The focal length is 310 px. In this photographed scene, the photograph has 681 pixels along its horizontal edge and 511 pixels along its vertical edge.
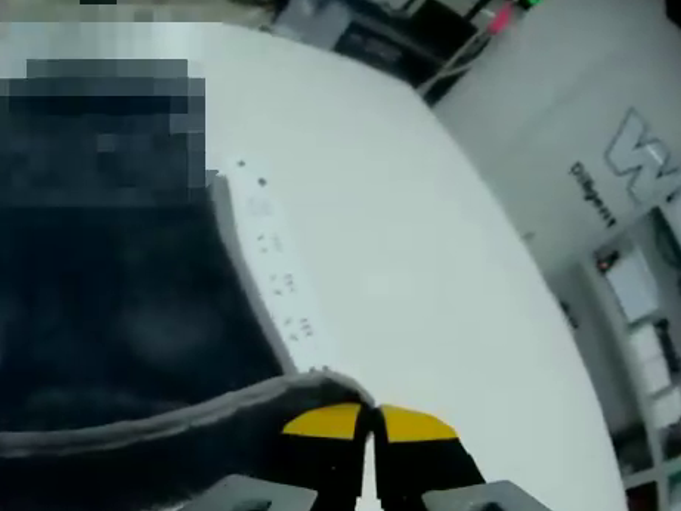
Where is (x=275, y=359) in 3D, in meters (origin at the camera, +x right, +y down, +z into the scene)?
(-0.048, 0.075, 0.215)

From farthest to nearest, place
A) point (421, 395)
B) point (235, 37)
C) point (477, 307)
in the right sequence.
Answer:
point (235, 37)
point (477, 307)
point (421, 395)

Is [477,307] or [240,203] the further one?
[477,307]

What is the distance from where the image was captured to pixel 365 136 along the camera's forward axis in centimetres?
48.9

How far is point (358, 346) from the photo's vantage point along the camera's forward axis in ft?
0.871

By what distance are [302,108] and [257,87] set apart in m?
0.077

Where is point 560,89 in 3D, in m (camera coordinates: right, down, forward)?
(1.561, -1.233, 1.618)

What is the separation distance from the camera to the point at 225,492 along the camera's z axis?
0.051 meters

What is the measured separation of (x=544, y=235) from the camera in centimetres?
195.9

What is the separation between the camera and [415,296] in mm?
340

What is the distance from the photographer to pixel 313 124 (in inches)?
16.87

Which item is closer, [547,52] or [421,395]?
[421,395]

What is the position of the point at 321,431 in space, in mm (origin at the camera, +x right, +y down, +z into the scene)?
(-6, 50, 79)

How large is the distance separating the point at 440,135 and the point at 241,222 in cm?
61.3

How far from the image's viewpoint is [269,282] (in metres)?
0.255

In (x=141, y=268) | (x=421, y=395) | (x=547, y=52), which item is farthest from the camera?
(x=547, y=52)

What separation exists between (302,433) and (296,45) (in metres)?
0.756

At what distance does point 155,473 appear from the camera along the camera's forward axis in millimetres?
105

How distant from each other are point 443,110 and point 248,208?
8.369 feet

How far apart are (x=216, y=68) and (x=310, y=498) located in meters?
0.515

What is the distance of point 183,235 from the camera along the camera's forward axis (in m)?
0.226

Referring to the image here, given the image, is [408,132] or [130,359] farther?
[408,132]

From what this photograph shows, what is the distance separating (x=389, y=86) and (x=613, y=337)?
6.993 feet
